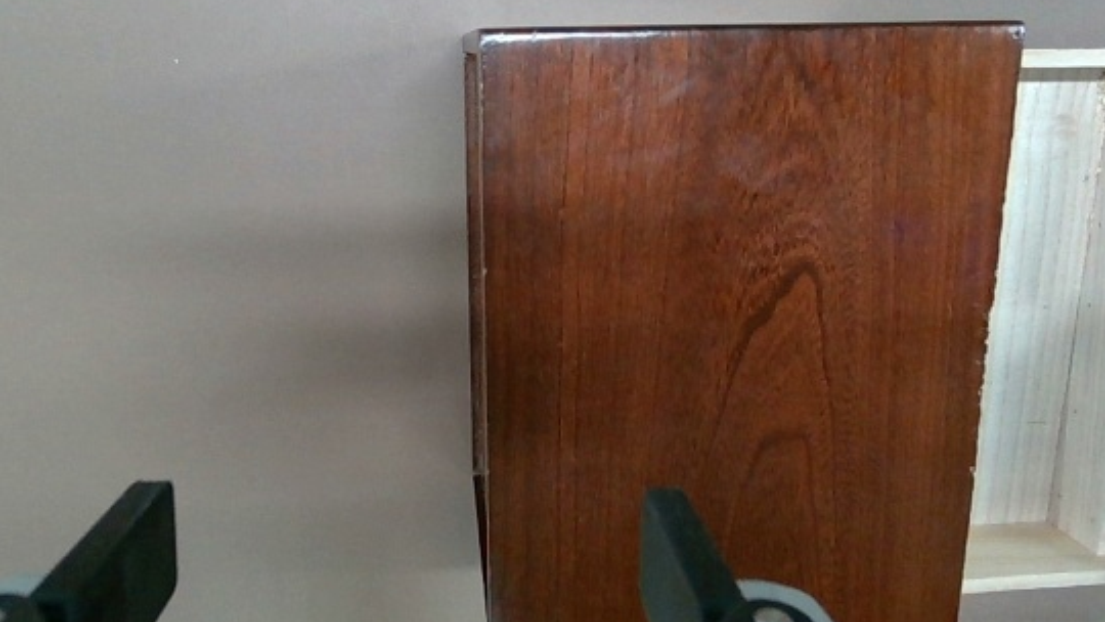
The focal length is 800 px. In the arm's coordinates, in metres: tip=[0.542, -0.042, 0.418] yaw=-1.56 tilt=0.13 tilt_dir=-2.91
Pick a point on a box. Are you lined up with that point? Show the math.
Box: at (741, 322)
Going straight down, the gripper lands at: (429, 166)
Gap right in the picture: about 0.154 m
Gap up in the picture: about -0.046 m
Picture right, in the arm's axes = (cos(yaw), sin(yaw)) = (cos(-1.56), sin(-1.56)) = (0.011, -1.000)
Picture up, in the arm's axes = (-sin(yaw), cos(yaw)) = (1.000, 0.011)
Move = gap right * picture right + gap up * picture up = 0.154 * (0.011, -1.000) + (-0.046) * (1.000, 0.011) = (-0.044, -0.155) m
New position = tip + move = (0.542, -0.042) + (-0.044, -0.155) = (0.498, -0.197) m
Distance to move = sqrt((-0.044)^2 + (-0.155)^2) = 0.161 m
Lined up (within 0.02 m)? 0.161 >= 0.02, so no
